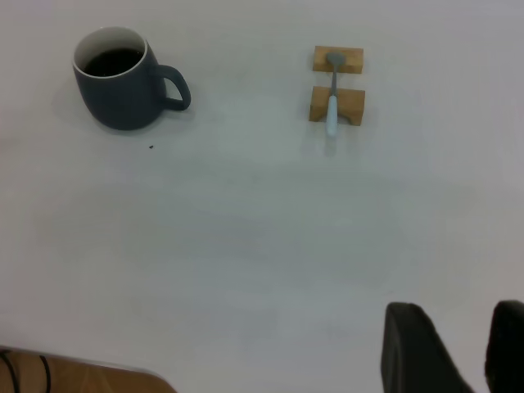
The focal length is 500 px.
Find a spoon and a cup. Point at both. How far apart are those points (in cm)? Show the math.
Spoon: pixel (333, 97), depth ~ 54.8 cm
Cup: pixel (123, 94), depth ~ 53.5 cm
Difference in the image plane ~ 22.7 cm
Depth difference = 54.8 - 53.5 = 1.3 cm
Distance = sqrt(difference in the image plane**2 + depth difference**2) = sqrt(22.7**2 + 1.3**2) = 22.7 cm
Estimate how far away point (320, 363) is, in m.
0.447
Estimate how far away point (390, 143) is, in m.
0.567
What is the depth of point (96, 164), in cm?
56.0
